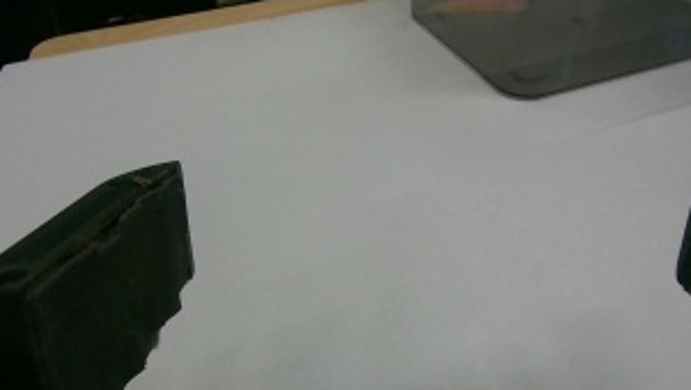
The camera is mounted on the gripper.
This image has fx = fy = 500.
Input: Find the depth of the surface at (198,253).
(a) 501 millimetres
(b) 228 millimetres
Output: (b) 228 millimetres
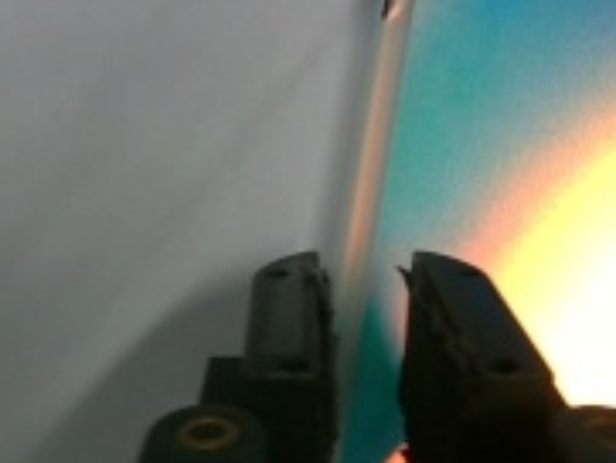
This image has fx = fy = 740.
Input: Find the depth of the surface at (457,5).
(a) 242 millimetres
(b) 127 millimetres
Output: (b) 127 millimetres
